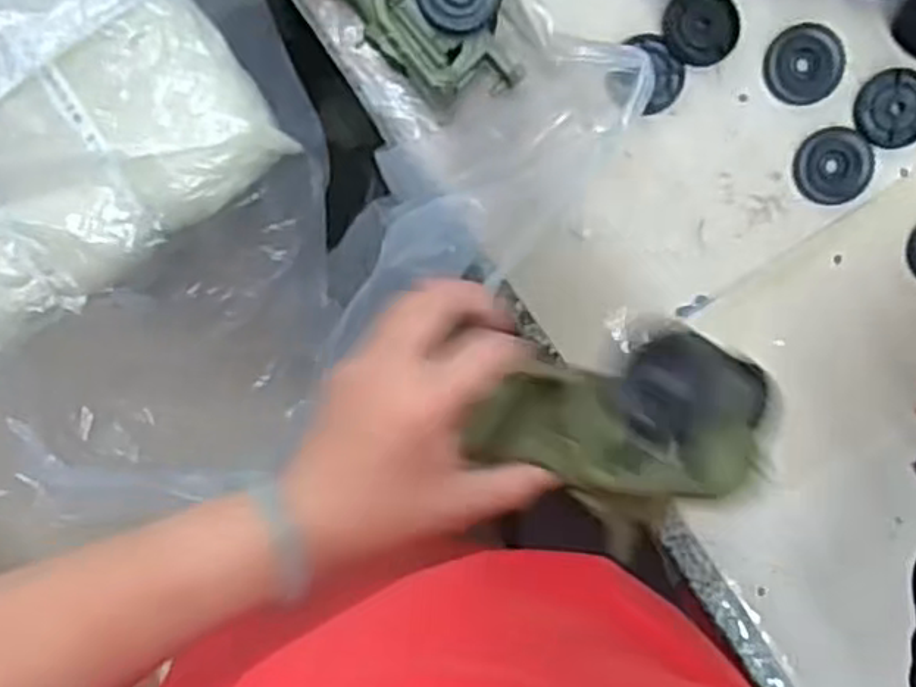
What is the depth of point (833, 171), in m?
0.535
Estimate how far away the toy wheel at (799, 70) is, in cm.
53.2
